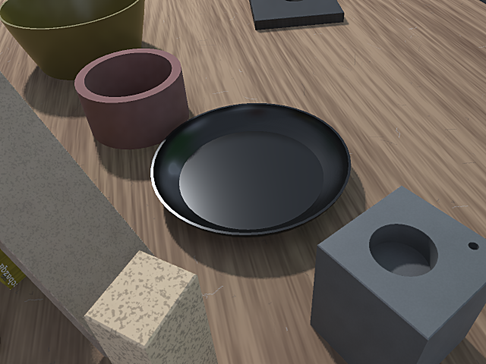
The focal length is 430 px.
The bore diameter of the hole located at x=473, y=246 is 0.4 cm.
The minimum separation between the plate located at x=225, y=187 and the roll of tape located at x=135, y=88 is 1.6 cm.
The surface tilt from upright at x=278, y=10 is 90 deg.
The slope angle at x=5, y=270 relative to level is 90 deg.
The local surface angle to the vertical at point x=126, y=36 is 16 deg.
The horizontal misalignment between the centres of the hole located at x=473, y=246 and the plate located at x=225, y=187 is 16.4 cm.
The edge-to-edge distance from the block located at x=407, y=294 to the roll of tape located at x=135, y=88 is 20.7 cm.
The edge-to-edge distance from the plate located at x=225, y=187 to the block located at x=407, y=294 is 4.5 cm.
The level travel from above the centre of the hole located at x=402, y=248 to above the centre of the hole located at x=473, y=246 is 3.1 cm.
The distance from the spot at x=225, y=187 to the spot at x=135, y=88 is 16.8 cm.
